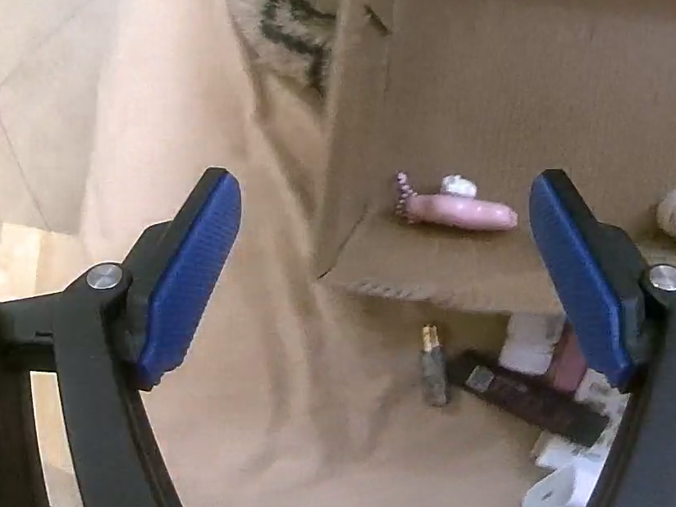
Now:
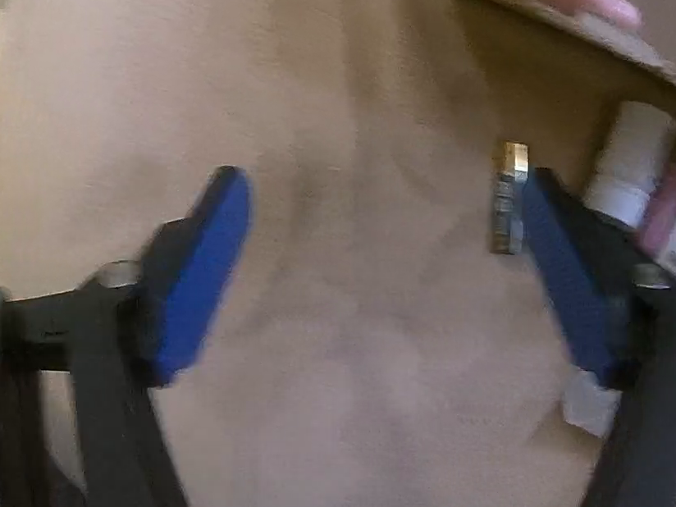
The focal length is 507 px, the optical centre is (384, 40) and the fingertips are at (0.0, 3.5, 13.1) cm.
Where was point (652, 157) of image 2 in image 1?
[544, 331]
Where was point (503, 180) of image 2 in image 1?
[425, 354]
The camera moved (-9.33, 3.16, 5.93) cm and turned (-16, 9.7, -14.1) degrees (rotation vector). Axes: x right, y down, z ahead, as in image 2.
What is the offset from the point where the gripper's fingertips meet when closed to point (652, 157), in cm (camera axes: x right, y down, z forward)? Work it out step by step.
In image 1: (544, 331)
Lens distortion: too large to triangulate
Depth ≈ 17.4 cm
Right of the camera ≈ 10.4 cm
Down from the camera ≈ 4.6 cm
Offset = (right, down, depth) − fingertips = (10.4, 4.6, 17.4) − (0.0, 3.5, 13.1) = (10.4, 1.1, 4.3) cm
If I closed now, would that point be between the fingertips? no
